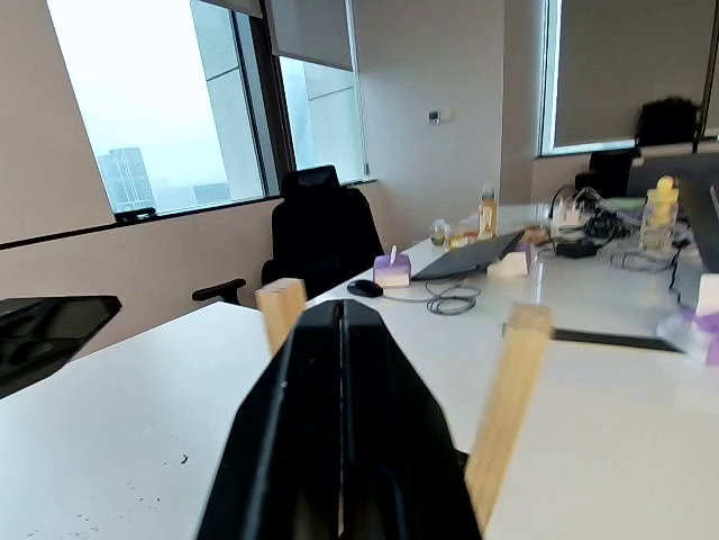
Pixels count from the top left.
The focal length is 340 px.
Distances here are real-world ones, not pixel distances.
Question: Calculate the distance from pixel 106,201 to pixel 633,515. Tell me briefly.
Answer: From pixel 106,201 to pixel 633,515 it is 1554 mm.

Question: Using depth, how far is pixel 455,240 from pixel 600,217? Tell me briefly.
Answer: distance from pixel 455,240 to pixel 600,217 is roughly 439 mm

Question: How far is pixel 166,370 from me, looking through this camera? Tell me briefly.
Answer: Pixel 166,370 lies at roughly 615 mm from the camera.

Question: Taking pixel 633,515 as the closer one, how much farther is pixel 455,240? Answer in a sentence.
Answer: The front-to-back separation from pixel 633,515 back to pixel 455,240 is 868 mm.

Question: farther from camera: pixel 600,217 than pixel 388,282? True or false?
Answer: True

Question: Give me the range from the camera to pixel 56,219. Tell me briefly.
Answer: Pixel 56,219 sits 1135 mm from the camera.

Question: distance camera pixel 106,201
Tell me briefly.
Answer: Along the camera's viewing axis, pixel 106,201 is 1235 mm out.

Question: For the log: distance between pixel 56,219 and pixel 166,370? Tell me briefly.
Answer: The 3D distance between pixel 56,219 and pixel 166,370 comes to 913 mm.

